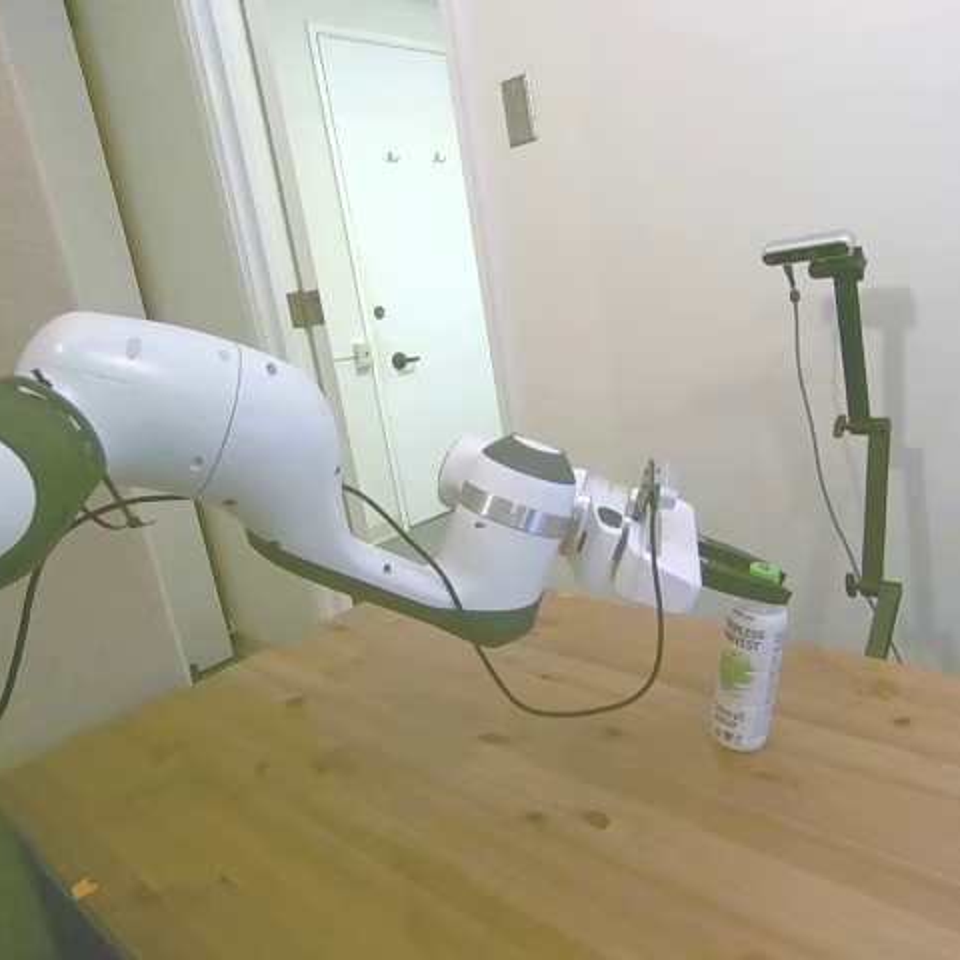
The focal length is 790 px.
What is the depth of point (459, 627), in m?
0.645
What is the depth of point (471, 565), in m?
0.651
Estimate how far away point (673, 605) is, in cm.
68.6
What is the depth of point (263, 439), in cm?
50.1
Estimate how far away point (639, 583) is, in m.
0.688
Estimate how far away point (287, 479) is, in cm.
52.0
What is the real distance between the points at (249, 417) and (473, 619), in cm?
25.0
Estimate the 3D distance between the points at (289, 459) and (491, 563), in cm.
19.7
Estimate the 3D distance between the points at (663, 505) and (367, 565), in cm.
34.9
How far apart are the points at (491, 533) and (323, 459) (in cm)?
16.5
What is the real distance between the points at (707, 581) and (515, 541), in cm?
20.9
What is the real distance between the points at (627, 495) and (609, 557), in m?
0.083
